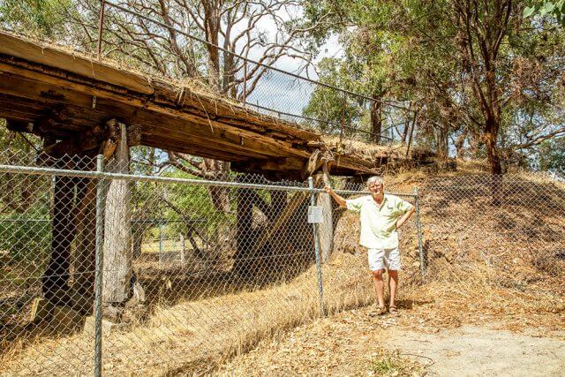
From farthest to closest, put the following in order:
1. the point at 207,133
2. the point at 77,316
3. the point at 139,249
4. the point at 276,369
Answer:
the point at 139,249, the point at 207,133, the point at 77,316, the point at 276,369

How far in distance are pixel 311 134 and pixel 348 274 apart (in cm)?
332

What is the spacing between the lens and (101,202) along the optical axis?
10.4ft

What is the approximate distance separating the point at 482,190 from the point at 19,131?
11225 mm

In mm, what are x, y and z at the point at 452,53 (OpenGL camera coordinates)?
(4398, 3495, -9617)

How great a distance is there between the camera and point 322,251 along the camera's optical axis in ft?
31.2

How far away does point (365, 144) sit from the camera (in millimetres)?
11797

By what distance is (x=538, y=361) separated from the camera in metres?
3.57

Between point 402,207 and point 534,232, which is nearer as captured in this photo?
point 402,207

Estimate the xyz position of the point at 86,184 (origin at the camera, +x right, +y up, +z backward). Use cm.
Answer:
(-351, 6, -663)

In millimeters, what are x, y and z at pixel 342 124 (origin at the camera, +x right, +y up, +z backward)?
(1635, 1718, -10047)

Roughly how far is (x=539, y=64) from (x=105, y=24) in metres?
13.7

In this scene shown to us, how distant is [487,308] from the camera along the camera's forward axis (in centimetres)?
554

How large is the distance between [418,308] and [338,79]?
35.0 feet

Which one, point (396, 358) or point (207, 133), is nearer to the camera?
point (396, 358)

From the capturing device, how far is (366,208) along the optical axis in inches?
203

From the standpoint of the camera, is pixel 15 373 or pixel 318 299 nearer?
pixel 15 373

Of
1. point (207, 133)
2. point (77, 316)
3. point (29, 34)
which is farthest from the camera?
point (207, 133)

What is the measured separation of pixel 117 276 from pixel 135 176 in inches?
121

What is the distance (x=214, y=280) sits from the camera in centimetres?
911

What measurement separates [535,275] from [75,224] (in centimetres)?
857

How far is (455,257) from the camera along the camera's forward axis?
25.4 ft

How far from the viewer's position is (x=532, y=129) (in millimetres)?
16734
